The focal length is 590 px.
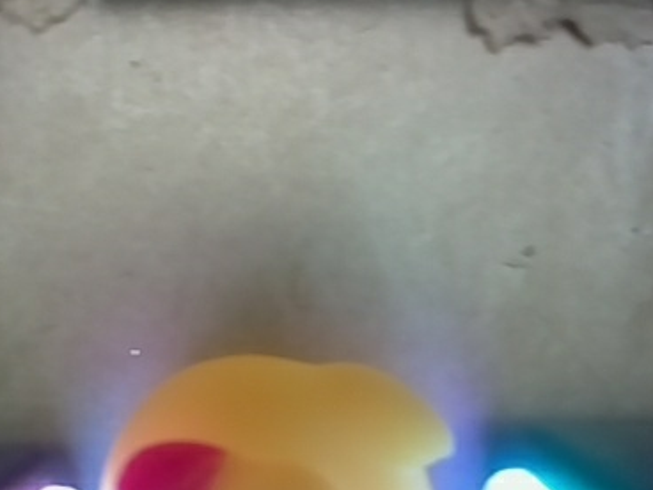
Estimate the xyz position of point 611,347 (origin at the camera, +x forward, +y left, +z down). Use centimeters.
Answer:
(6.5, -3.1, 1.1)

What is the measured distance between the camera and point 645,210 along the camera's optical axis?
0.065 meters

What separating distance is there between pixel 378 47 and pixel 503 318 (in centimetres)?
3.1

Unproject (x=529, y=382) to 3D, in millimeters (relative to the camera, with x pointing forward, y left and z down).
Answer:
(64, -22, 15)

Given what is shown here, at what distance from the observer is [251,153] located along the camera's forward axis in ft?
0.193

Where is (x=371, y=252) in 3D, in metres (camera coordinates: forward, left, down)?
(0.061, -0.005, 0.001)

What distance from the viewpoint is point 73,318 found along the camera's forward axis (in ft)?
0.186

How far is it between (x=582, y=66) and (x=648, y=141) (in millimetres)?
11

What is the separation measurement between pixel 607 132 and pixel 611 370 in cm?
2.5

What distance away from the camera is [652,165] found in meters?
0.065

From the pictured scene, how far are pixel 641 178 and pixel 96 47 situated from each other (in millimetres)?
58

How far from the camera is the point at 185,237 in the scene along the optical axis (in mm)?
58

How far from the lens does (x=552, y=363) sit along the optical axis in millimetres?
64

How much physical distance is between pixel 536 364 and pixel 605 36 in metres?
0.035

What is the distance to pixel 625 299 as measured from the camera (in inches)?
2.54

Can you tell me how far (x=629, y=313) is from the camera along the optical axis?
65mm

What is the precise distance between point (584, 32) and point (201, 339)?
5.1 cm

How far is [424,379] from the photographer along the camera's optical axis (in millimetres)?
63
